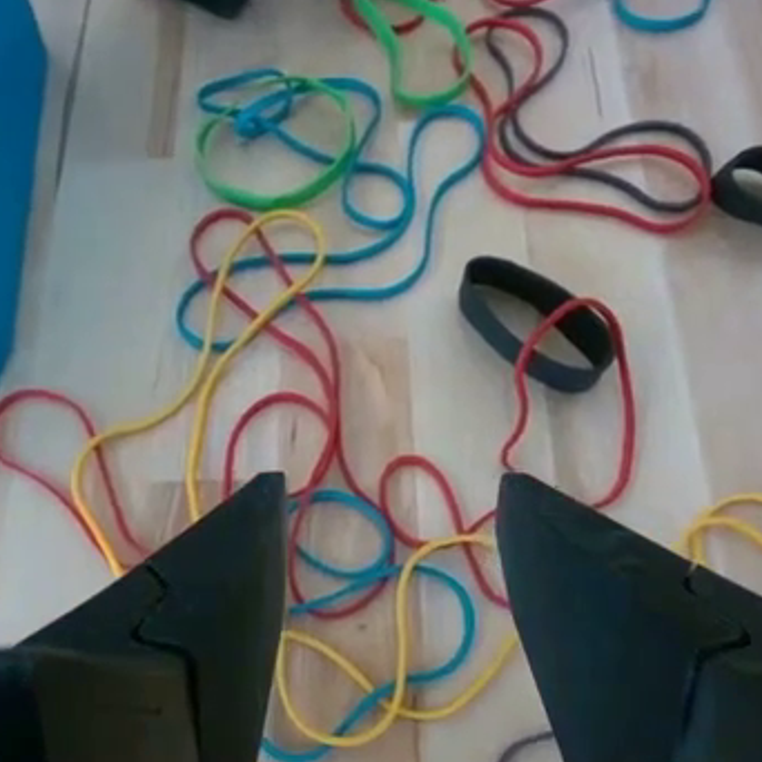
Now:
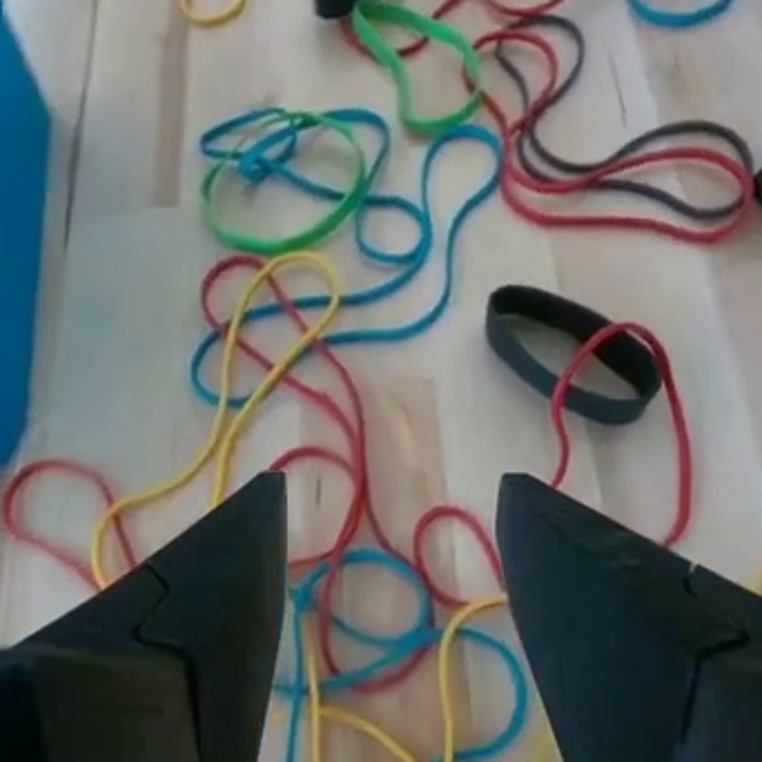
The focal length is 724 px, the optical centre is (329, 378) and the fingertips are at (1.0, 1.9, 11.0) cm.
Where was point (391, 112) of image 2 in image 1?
[383, 85]
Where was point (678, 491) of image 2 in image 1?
[621, 455]
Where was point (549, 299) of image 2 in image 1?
[522, 273]
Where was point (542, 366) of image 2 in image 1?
[511, 334]
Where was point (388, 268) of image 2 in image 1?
[372, 232]
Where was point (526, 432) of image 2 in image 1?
[489, 393]
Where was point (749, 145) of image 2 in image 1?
[709, 149]
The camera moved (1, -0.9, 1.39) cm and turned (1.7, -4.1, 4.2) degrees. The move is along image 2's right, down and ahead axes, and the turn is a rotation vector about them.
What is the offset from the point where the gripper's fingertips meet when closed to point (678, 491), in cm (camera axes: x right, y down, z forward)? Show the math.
Match in image 1: (621, 455)
Lens distortion: small
Corrected for the turn = (621, 455) rotated by (-1.7, 4.1, -4.2) degrees = (690, 455)
Parallax in y = 455 - 491 = -36 px
Pixels from centre = 455 - 378 = 77 px
Depth = (focal length * move down - pixels from centre * move ahead) / parallax = (724 * (-0.9) - 77 * 1.39) / (-36) = (-651.6 - 107.03) / (-36) = -758.63 / (-36) = 21.1 cm
Right of the camera = (x - centre x) * depth / focal length = (678 - 329) * 21.1 / 724 = 10.2 cm
Down from the camera = (y - centre y) * depth / focal length = (491 - 378) * 21.1 / 724 = 3.3 cm
Offset = (right, down, depth) - fingertips = (10.2, 3.3, 21.1) - (1.0, 1.9, 11.0) = (9.2, 1.4, 10.1) cm
Between the fingers? no
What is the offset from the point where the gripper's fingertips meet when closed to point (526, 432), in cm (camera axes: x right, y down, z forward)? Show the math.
Match in image 1: (489, 393)
Lens distortion: small
Corrected for the turn = (489, 393) rotated by (-1.7, 4.1, -4.2) degrees = (546, 401)
Parallax in y = 401 - 432 = -31 px
Pixels from centre = 401 - 378 = 23 px
Depth = (focal length * move down - pixels from centre * move ahead) / parallax = (724 * (-0.9) - 23 * 1.39) / (-31) = (-651.6 - 31.97) / (-31) = -683.57 / (-31) = 22.1 cm
Right of the camera = (x - centre x) * depth / focal length = (526 - 329) * 22.1 / 724 = 6.0 cm
Down from the camera = (y - centre y) * depth / focal length = (432 - 378) * 22.1 / 724 = 1.6 cm
Offset = (right, down, depth) - fingertips = (6.0, 1.6, 22.1) - (1.0, 1.9, 11.0) = (5.0, -0.3, 11.1) cm
Between the fingers? no
